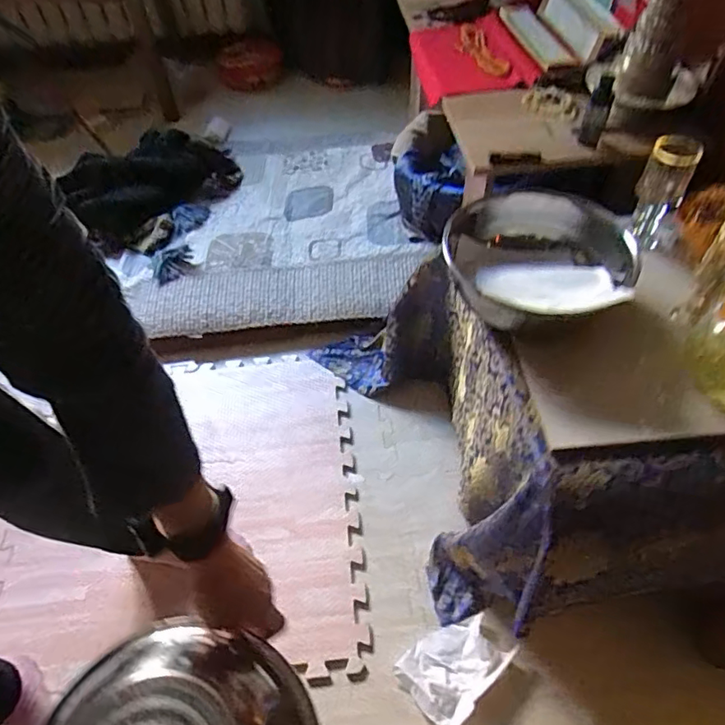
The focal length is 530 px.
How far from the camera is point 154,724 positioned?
0.397 metres

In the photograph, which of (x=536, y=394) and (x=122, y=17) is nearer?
(x=536, y=394)

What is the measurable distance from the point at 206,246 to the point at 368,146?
0.542 m

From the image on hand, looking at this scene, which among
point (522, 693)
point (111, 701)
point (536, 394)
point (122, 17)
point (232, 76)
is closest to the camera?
point (111, 701)

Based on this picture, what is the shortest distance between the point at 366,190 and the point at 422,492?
0.789 m

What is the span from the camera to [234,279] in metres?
1.168

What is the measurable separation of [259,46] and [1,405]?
5.621 ft

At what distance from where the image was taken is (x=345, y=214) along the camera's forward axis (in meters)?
1.298

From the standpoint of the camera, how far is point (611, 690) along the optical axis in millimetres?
724

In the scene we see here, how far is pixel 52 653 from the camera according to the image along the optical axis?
2.536 feet

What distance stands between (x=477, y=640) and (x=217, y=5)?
6.429 feet

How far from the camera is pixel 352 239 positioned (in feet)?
3.984

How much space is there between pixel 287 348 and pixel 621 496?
0.687 m

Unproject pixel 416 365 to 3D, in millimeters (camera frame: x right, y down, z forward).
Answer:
(112, 6, 1097)

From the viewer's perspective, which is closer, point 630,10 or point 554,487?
point 554,487

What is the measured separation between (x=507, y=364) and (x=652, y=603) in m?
0.411

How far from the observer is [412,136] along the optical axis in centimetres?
128.5

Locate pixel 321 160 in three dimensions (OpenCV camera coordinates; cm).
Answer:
(-10.6, -52.9, 139.7)

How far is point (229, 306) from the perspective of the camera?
1106 mm

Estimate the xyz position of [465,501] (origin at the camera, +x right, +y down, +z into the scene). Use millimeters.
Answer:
(165, 221, 841)

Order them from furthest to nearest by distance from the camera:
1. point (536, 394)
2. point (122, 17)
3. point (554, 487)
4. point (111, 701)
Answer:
point (122, 17)
point (536, 394)
point (554, 487)
point (111, 701)

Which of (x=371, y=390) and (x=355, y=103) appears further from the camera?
(x=355, y=103)

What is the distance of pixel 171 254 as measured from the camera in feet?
3.876
